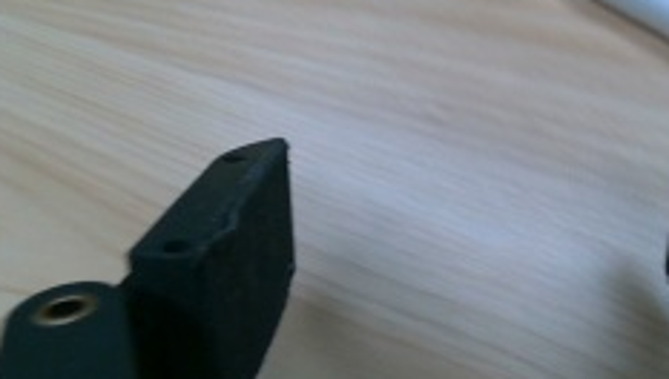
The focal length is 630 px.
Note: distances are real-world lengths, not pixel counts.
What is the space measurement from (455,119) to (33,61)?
9.7 centimetres

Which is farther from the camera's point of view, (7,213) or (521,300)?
(7,213)

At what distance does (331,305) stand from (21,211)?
0.066 meters

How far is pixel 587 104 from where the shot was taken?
0.406 feet

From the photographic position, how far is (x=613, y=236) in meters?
0.110

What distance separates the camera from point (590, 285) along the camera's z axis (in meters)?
0.107

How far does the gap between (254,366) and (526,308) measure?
0.166 feet

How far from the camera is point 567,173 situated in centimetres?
11.8

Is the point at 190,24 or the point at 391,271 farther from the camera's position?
the point at 190,24

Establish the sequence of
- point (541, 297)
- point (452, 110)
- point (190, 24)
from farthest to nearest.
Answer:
point (190, 24) > point (452, 110) > point (541, 297)

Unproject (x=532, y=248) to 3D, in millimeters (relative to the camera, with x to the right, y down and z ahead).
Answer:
(37, 11, 112)

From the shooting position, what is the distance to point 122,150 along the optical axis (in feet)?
0.447

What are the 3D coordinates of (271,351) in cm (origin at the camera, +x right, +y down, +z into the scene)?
(-1.0, 2.8, 11.2)

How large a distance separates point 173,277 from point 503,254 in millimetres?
65

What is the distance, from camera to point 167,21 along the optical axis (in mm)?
152

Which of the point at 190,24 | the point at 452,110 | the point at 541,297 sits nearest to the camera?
the point at 541,297

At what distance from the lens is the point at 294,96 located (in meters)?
0.136

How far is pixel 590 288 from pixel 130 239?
86 millimetres

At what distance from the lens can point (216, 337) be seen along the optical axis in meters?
0.070

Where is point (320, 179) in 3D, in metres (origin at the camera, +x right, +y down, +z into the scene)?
(-0.002, -0.002, 0.126)

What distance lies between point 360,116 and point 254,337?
6.2 centimetres

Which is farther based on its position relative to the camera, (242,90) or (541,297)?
(242,90)

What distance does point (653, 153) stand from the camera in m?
0.116
